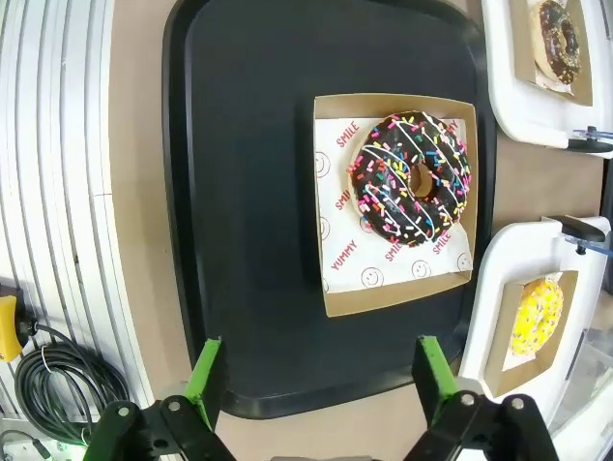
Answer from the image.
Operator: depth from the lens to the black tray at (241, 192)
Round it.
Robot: 23 cm.
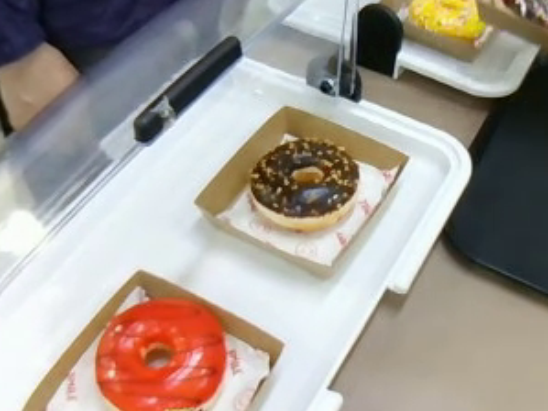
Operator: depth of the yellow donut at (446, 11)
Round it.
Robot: 71 cm.
